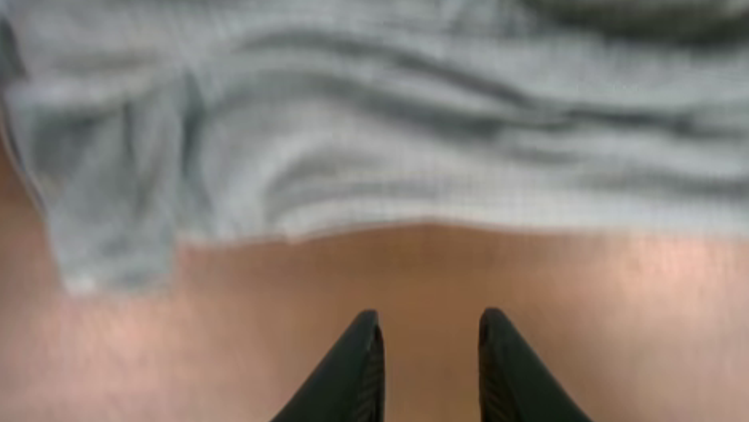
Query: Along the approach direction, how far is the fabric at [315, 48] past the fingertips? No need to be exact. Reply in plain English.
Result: Around 0.12 m to go.
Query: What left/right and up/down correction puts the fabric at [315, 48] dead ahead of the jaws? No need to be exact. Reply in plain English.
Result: Go 0.04 m to the left and 0.02 m up.
